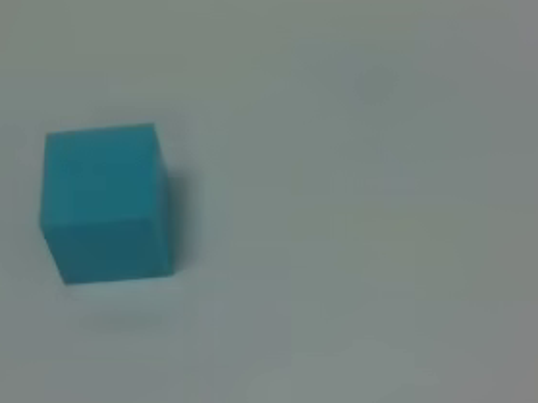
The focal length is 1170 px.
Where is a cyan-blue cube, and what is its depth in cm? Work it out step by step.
Position in the image: (107, 201)
Edge pixels: (98, 127), (112, 279)
Apparent span = √((112 − 98)² + (279 − 127)²) = 153 px
True span ≈ 5.3 cm
Depth = focal length × true span / apparent span = 1170 × 5.3 / 153 = 40.5 cm
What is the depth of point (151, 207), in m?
0.39
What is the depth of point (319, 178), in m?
0.43
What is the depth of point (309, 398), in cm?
37.9
